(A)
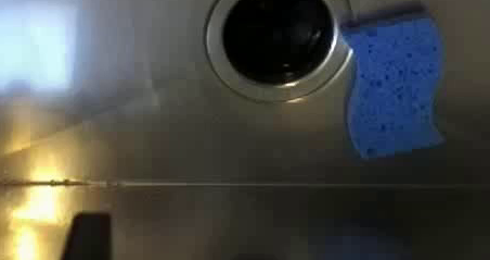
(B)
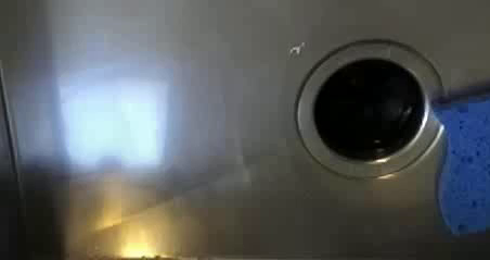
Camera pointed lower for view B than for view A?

no

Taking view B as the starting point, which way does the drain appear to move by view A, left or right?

left

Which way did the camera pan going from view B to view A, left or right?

right

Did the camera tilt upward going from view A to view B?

yes

